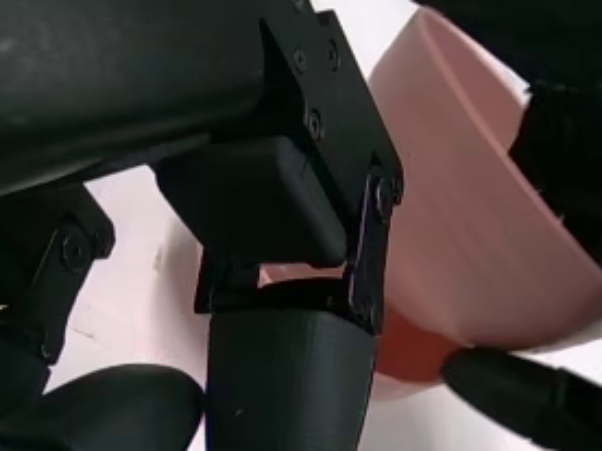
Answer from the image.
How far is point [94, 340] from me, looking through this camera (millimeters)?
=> 284
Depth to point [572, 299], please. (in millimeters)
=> 240
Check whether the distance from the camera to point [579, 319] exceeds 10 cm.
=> Yes.
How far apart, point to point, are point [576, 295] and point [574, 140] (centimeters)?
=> 4.2
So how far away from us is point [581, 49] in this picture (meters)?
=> 0.942
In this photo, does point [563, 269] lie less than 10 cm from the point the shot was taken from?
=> No.
